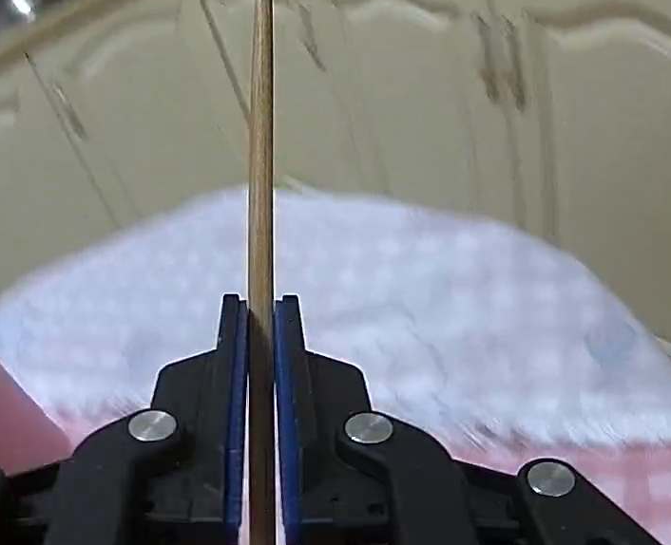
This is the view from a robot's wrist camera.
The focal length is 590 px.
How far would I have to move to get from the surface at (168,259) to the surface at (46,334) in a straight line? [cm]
11.0 centimetres
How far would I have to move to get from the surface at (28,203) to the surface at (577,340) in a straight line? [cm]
120.6 centimetres
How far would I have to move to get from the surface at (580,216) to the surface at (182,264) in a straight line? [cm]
63.9 centimetres
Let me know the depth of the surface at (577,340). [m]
0.282 metres
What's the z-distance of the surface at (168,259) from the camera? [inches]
16.9 inches
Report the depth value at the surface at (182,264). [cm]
42.0 centimetres
